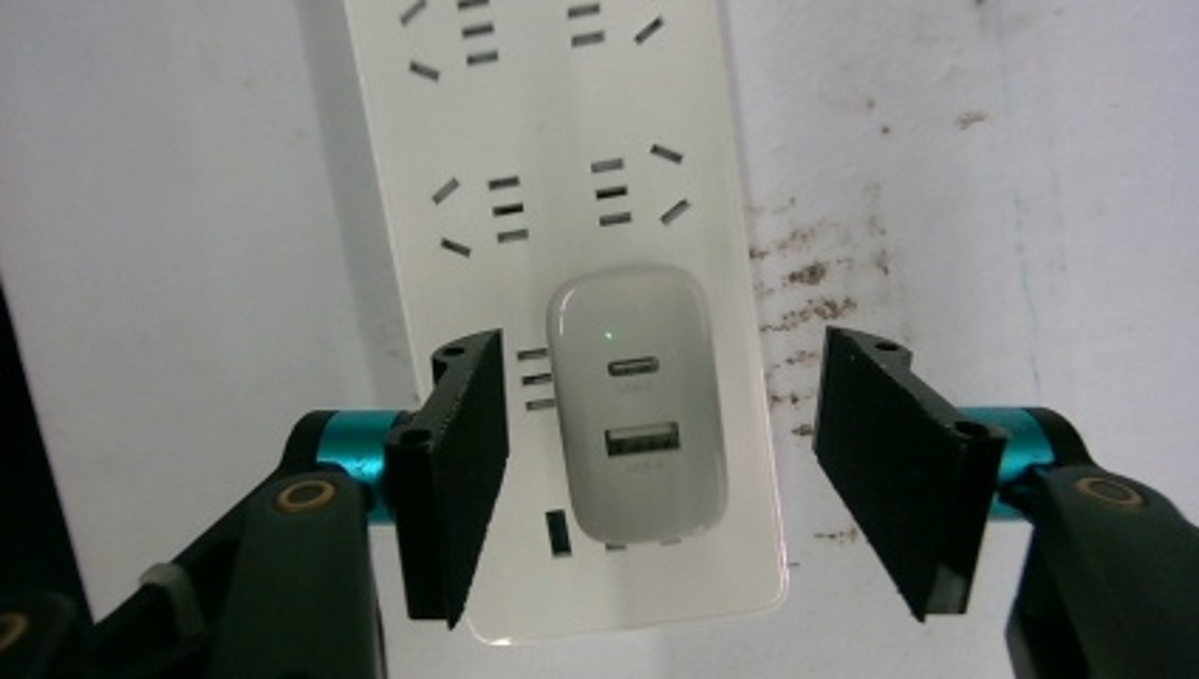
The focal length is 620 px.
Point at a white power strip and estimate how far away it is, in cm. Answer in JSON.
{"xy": [552, 114], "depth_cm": 14.6}
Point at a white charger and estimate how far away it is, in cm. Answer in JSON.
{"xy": [632, 332], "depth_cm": 14.5}
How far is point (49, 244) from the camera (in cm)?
18.5
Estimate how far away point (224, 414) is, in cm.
18.9
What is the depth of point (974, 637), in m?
0.186
